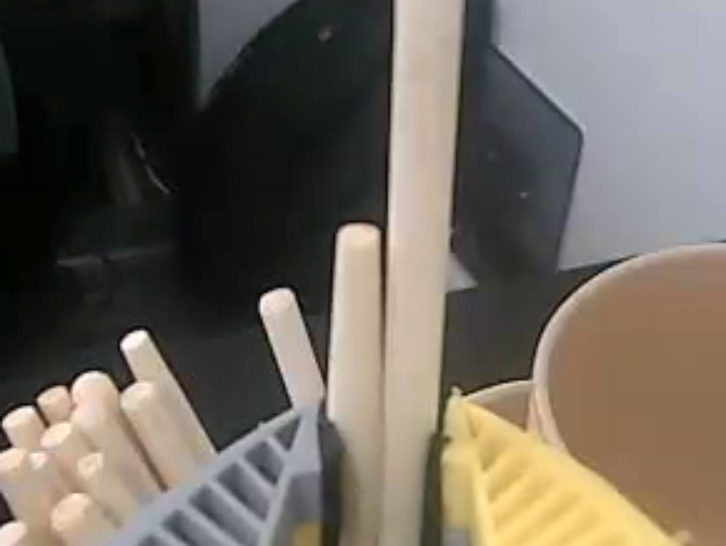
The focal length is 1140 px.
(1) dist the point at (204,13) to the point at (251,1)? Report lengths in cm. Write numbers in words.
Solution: eight centimetres
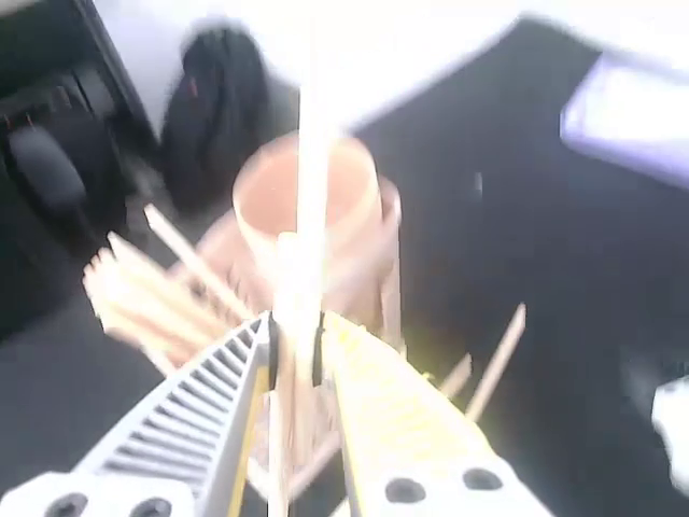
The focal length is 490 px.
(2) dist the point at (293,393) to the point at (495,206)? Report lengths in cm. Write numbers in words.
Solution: forty-seven centimetres
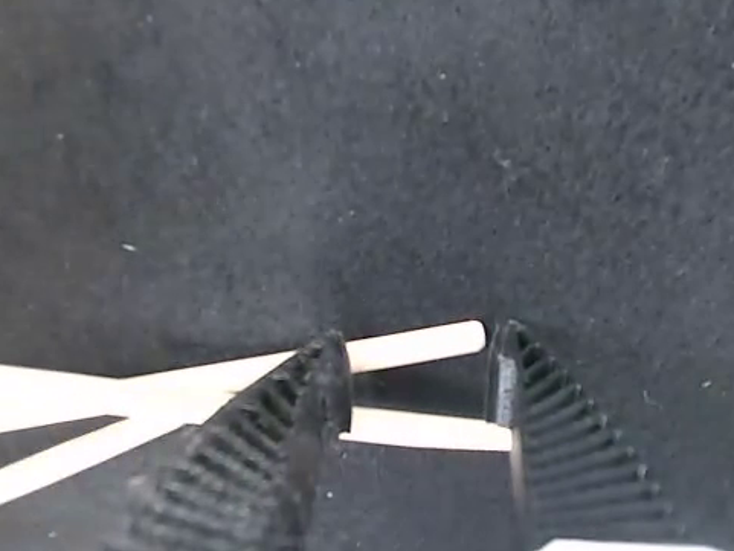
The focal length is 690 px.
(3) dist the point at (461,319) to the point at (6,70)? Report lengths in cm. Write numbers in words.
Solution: ten centimetres
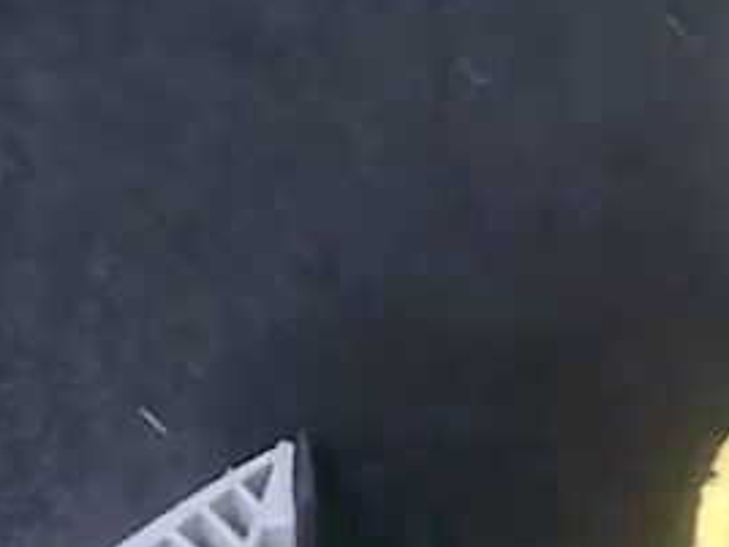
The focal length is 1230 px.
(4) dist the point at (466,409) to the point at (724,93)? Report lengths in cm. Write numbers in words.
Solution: four centimetres
